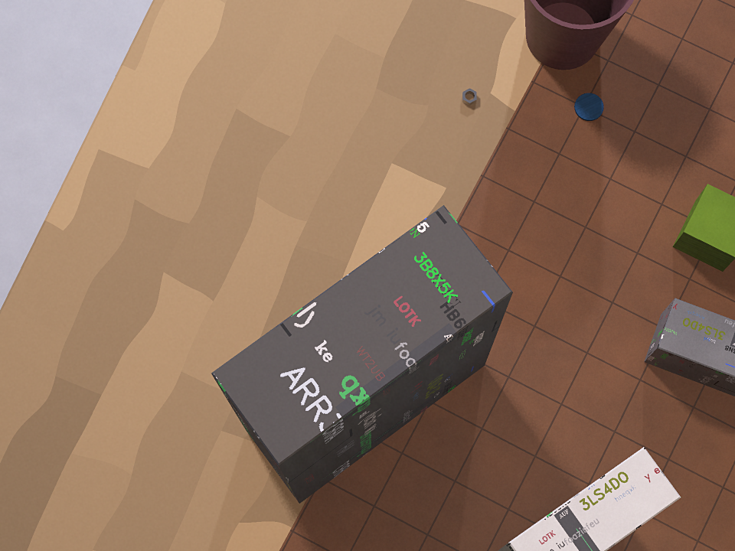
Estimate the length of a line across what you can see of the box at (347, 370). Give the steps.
True span ≈ 15.3 cm
Edges: (253, 439), (491, 266)
Span in the image = √((491 - 253)² + (439 - 266)²) = 294 px
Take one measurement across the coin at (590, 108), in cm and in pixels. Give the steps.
True span ≈ 2.0 cm
Edges: (579, 96), (599, 117)
Span in the image = √((599 - 579)² + (117 - 96)²) = 29 px
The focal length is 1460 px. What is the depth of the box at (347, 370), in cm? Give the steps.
Distance = focal length × true span / span in the image = 1460 × 15.3 / 294 = 76.0 cm
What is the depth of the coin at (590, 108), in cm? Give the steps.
Distance = focal length × true span / span in the image = 1460 × 2.0 / 29 = 100.7 cm
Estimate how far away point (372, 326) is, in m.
0.758
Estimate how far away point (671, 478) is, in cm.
94.5
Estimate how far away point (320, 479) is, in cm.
90.5
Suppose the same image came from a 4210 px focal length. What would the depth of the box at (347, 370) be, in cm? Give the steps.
Distance = focal length × true span / span in the image = 4210 × 15.3 / 294 = 219.1 cm
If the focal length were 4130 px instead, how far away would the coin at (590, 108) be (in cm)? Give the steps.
Distance = focal length × true span / span in the image = 4130 × 2.0 / 29 = 284.8 cm
